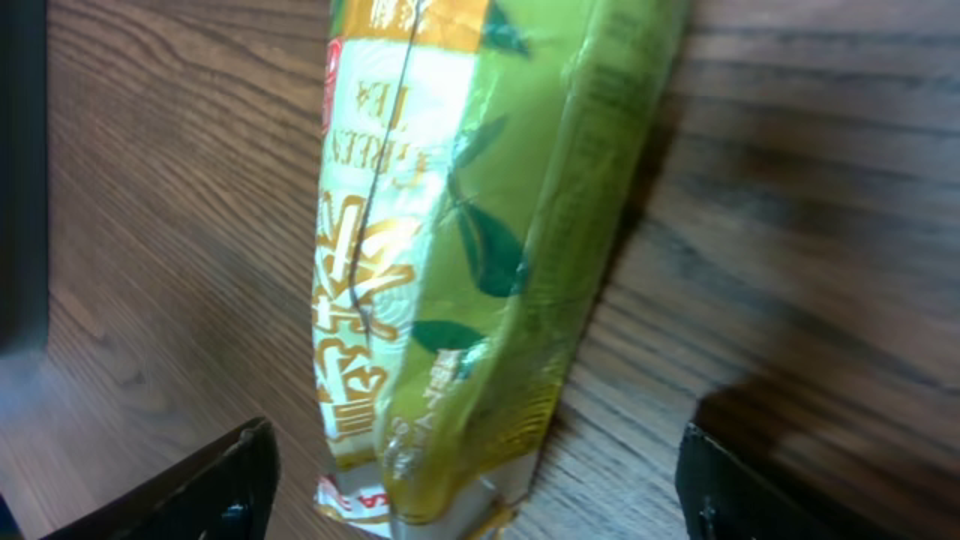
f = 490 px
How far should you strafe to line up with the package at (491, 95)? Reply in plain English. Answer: Compared with the fingertips, the package sits off to the side by 0.2 cm right.
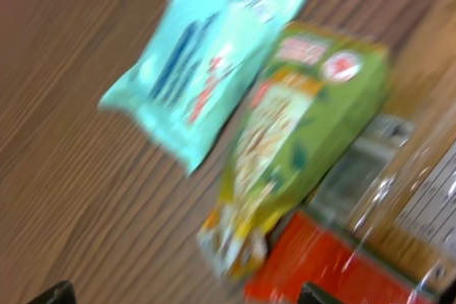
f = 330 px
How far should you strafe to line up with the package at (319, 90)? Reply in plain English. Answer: Compared with the fingertips, the package at (319, 90) sits off to the side by 6.2 cm right.
